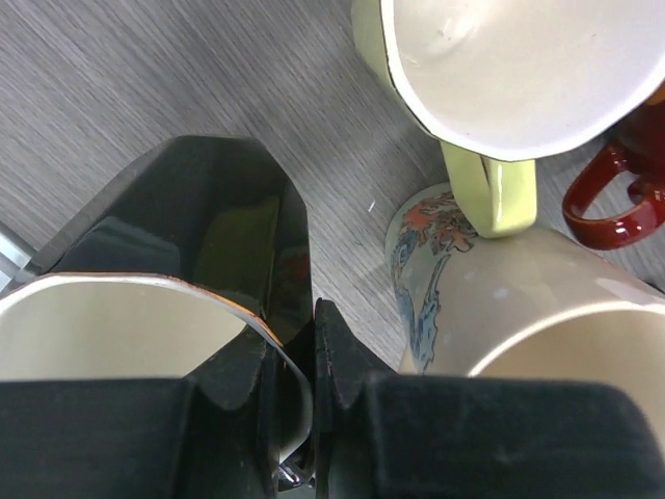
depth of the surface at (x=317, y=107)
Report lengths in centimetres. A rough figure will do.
23 cm

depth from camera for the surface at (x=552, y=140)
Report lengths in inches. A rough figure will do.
5 in

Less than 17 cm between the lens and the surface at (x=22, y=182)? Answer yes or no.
no

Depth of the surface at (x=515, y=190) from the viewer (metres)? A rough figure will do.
0.15 m

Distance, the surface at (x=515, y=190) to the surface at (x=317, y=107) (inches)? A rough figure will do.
5 in

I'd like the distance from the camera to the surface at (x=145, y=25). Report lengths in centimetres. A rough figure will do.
21 cm

